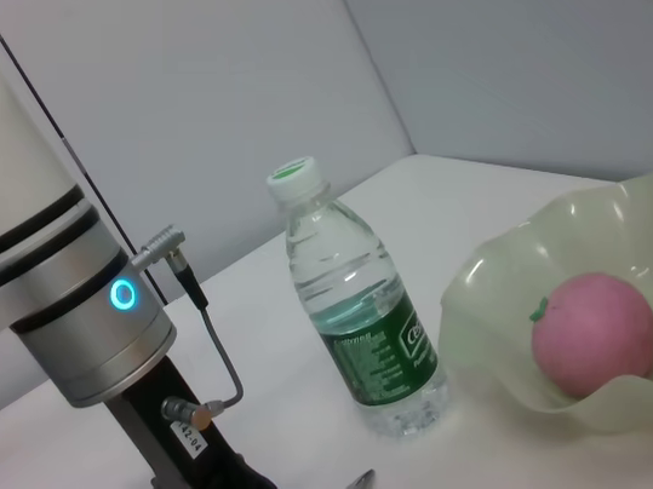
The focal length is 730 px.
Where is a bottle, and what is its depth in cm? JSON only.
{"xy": [348, 283], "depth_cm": 41.8}
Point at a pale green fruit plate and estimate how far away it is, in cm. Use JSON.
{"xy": [601, 229], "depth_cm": 49.4}
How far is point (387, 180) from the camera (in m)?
0.87
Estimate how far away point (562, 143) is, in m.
0.67
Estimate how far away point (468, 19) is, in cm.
68.8
